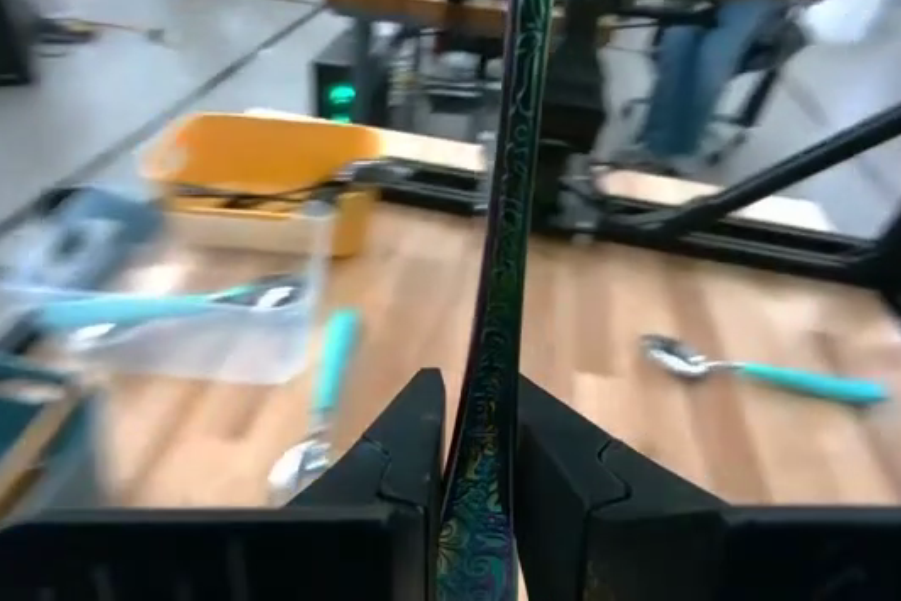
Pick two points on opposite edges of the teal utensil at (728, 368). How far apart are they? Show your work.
True size ≈ 18.7 cm
Edges: (645, 350), (880, 401)
Size in pixels = √((880 − 645)² + (401 − 350)²) = 240 px
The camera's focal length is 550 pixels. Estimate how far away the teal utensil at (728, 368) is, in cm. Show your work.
Distance = focal length × true size ÷ size in pixels = 550 × 18.7 ÷ 240 = 42.9 cm
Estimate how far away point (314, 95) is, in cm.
205.9
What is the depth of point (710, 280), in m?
0.557
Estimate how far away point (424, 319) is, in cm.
47.8
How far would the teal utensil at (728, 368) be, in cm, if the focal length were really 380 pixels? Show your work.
Distance = focal length × true size ÷ size in pixels = 380 × 18.7 ÷ 240 = 29.6 cm
